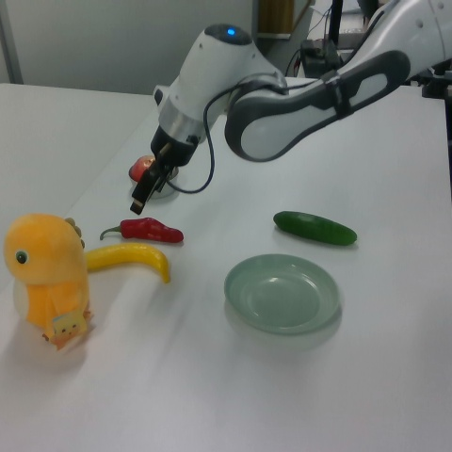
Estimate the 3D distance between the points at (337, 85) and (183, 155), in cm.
27.8
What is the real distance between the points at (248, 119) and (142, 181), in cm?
23.0
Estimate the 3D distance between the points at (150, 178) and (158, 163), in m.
0.034
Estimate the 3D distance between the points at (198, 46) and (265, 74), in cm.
11.0
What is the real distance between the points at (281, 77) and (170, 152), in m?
0.209
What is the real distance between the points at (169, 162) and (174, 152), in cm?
2.3
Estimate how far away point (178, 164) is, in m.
0.969
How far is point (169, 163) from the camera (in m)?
0.965
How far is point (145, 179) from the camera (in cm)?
95.9
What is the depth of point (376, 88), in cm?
78.0
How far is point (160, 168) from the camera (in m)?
0.974
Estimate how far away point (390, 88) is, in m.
0.785
